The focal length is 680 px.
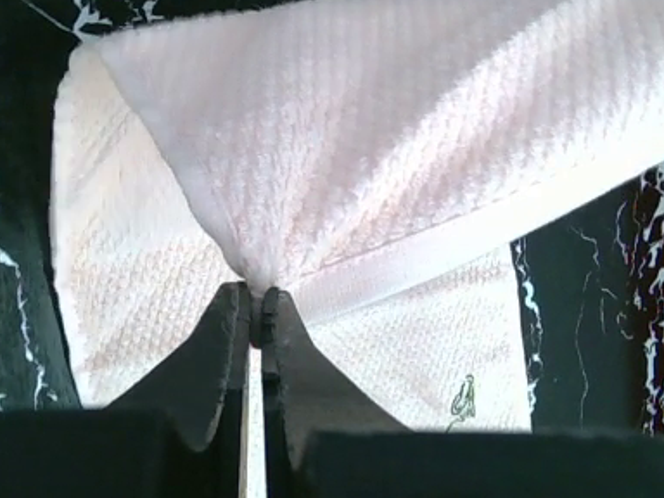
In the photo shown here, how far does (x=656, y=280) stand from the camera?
46.9 cm

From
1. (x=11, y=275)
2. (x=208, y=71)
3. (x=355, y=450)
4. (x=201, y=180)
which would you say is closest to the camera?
(x=355, y=450)

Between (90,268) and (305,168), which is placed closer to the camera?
(305,168)

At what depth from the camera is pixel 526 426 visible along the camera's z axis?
43.2 centimetres

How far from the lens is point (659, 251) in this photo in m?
0.47

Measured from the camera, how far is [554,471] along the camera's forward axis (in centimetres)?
3.4

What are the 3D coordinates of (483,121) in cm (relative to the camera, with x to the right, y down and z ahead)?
(3.7, -3.1, 16.8)

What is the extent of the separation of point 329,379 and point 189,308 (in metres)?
0.23

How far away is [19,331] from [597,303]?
34.4 cm

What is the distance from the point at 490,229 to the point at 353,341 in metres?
0.20

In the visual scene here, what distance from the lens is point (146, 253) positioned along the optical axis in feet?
0.99

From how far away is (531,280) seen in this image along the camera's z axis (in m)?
0.42

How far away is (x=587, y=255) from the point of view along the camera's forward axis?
435mm

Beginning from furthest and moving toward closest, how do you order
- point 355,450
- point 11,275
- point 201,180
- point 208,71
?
point 11,275
point 208,71
point 201,180
point 355,450

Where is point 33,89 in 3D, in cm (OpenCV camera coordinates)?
(-12.6, -6.8, 27.1)

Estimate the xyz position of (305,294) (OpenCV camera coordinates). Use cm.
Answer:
(-0.7, 1.1, 15.8)

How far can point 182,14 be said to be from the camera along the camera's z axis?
0.968 feet

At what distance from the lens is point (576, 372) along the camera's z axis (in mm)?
449

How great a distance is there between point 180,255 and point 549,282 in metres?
0.23

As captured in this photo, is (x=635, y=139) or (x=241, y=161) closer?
(x=241, y=161)

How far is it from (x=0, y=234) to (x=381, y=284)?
18.7 centimetres

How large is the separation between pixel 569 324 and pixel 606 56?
0.960ft

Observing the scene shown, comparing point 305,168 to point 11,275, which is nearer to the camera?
point 305,168
